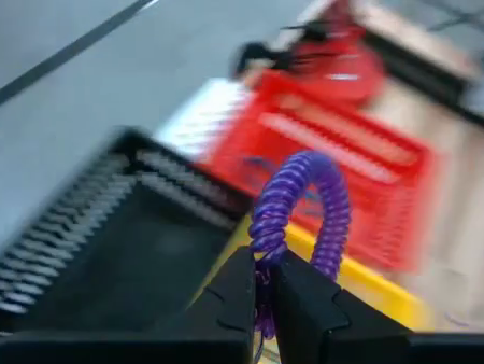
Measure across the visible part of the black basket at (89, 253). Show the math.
Real span ≈ 10.1 cm
Edge pixels: (42, 209), (154, 322)
Apparent span = sqrt((154 - 42)^2 + (322 - 209)^2) = 159 px
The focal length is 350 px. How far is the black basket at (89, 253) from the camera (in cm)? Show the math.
Depth = focal length * real span / apparent span = 350 * 10.1 / 159 = 22.2 cm
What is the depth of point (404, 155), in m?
0.276
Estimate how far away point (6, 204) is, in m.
1.261
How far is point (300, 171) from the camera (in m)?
0.102
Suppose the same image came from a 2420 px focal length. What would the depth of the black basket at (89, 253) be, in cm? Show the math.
Depth = focal length * real span / apparent span = 2420 * 10.1 / 159 = 153.7 cm
